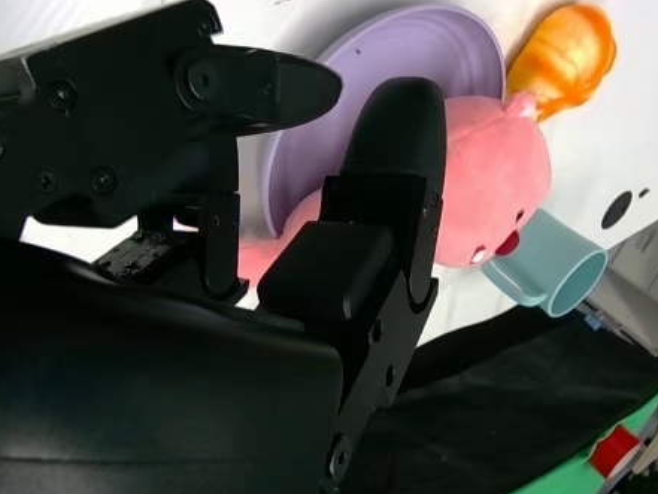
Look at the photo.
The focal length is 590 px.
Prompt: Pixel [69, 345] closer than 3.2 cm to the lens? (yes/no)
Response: No.

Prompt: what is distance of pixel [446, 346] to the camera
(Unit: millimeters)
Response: 1073 mm.

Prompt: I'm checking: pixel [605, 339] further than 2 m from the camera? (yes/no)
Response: No.

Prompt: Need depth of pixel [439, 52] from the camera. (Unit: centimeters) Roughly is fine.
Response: 38 cm.

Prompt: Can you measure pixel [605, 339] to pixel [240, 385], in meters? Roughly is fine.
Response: 1.21 m.

